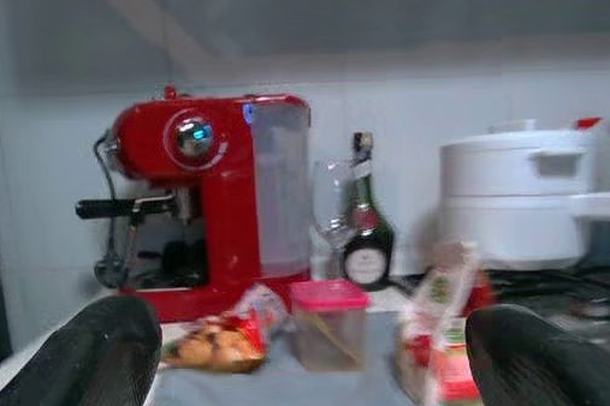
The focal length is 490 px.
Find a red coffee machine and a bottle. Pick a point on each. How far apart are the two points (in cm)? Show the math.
Red coffee machine: at (224, 161), depth ≈ 59.0 cm
Bottle: at (368, 251), depth ≈ 71.9 cm
Difference across the image ≈ 22.4 cm
Depth difference = 71.9 − 59.0 = 12.9 cm
Total distance = √(difference across the image² + depth difference²) = √(22.4² + 12.9²) = 25.8 cm
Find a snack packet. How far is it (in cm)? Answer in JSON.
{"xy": [224, 344], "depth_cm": 41.8}
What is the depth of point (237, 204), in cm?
60.3
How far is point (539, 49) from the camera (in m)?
0.844
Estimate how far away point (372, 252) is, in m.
0.720
